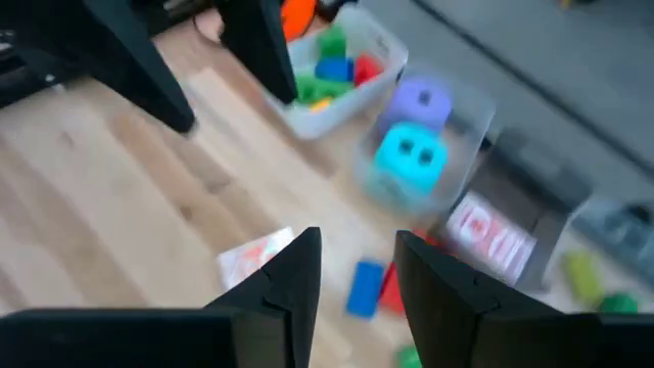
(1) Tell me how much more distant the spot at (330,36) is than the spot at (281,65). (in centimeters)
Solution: 32.4 centimetres
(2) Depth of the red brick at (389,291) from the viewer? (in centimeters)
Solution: 38.9 centimetres
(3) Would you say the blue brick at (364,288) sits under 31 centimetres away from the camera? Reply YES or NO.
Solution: NO
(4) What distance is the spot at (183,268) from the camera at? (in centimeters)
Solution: 39.9 centimetres
